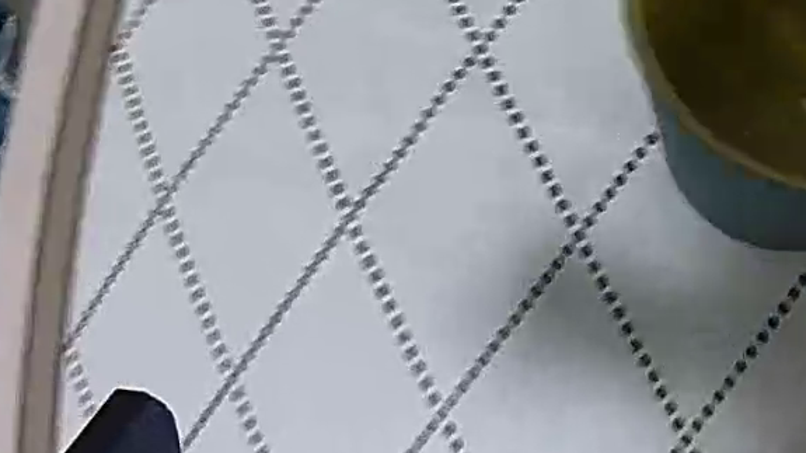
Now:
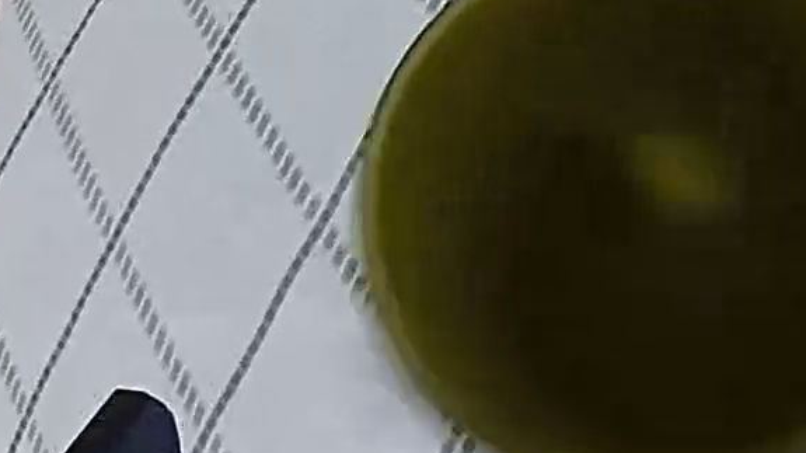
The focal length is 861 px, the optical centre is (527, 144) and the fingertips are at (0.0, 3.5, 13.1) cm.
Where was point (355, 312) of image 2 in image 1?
[504, 127]
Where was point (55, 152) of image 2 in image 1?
out of view
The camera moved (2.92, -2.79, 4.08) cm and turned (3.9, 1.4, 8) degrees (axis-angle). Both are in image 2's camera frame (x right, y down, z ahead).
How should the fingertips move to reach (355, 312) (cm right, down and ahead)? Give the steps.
In image 1: (504, 127)
Lens distortion: small
With the camera's turn undone = (504, 127) rotated by (-3.9, -1.4, -8) degrees = (485, 190)
Disparity in x = 485 - 355 = 130 px
Pixels from centre = 485 - 527 = -42 px
Depth = (focal length · move right - pixels from centre · move ahead) / disparity = (861 · 2.92 - (-42) · 4.08) / 130 = (2514.12 - (-171.36)) / 130 = 2685.48 / 130 = 20.7 cm
Right of the camera = (x - centre x) · depth / focal length = (355 - 527) · 20.7 / 861 = -4.1 cm
Down from the camera = (y - centre y) · depth / focal length = (312 - 144) · 20.7 / 861 = 4.0 cm
From the fingertips = (right, down, depth) - fingertips = (-4.1, 4.0, 20.7) - (0.0, 3.5, 13.1) = (-4.1, 0.5, 7.6) cm
Between the fingers? no
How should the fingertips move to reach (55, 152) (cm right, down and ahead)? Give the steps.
In image 1: out of view, so can't triangulate
Depth by eye ≈ 23.5 cm
Right of the camera ≈ -14.4 cm
Down from the camera ≈ 0.2 cm
From the fingertips = (right, down, depth) - fingertips = (-14.4, 0.2, 23.5) - (0.0, 3.5, 13.1) = (-14.4, -3.3, 10.4) cm
Between the fingers? no
